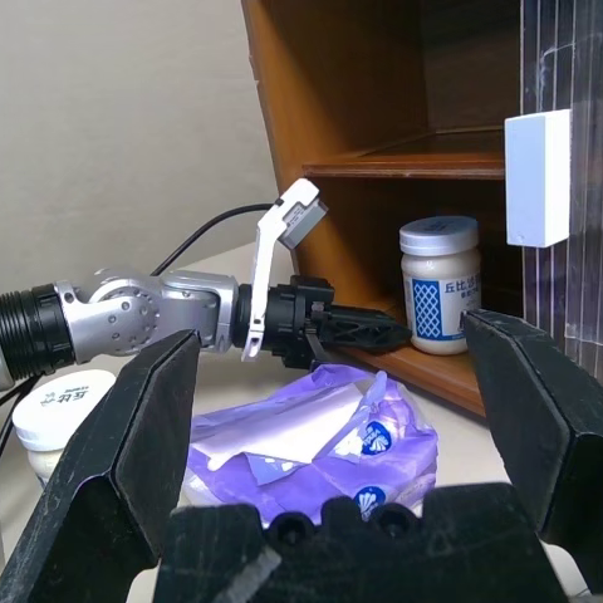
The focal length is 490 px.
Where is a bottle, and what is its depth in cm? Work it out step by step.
Position in the image: (441, 263)
Edges: (404, 287), (480, 284)
Apparent size = sqrt((480 - 404)^2 + (287 - 284)^2) = 76 px
Physical size: about 5.2 cm
Depth = focal length * physical size / apparent size = 490 * 5.2 / 76 = 33.5 cm
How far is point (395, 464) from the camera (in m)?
0.243
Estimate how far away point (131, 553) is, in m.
0.072
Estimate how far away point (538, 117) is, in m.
0.210
